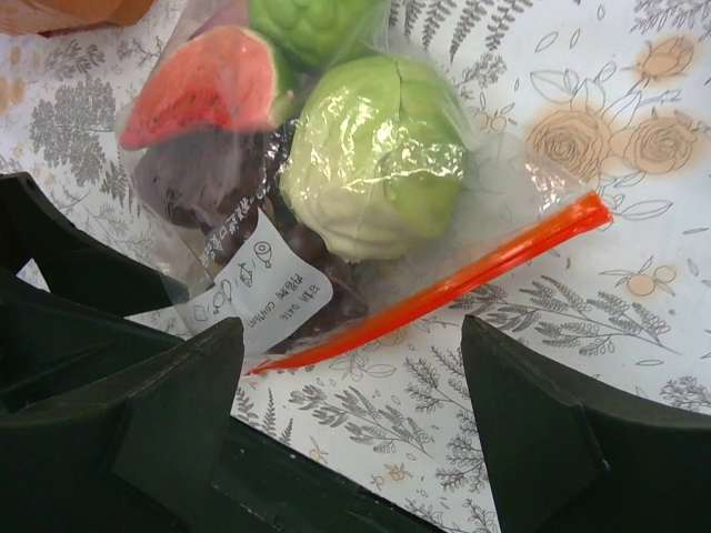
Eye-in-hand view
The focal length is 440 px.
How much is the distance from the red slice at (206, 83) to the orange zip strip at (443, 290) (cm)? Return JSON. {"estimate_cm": 17.0}
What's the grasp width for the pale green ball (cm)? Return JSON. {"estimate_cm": 7.7}
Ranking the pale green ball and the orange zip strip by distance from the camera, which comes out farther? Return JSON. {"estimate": "orange zip strip"}
